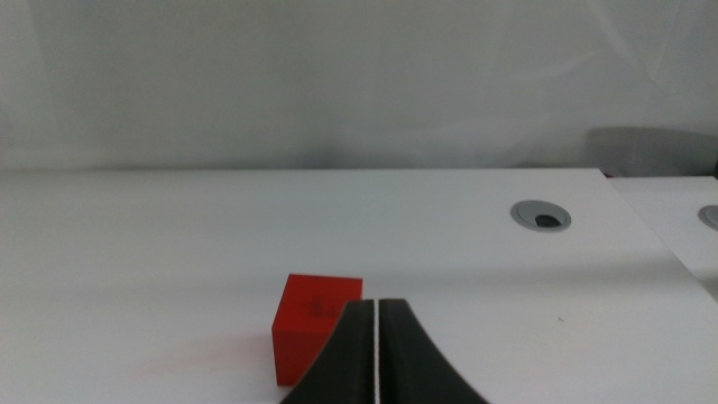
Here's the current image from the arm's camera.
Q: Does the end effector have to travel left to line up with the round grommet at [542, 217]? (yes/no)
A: no
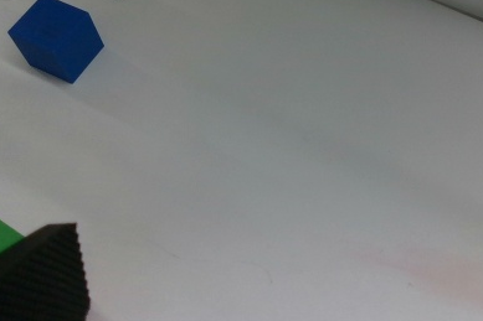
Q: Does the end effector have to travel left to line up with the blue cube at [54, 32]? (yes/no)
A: yes
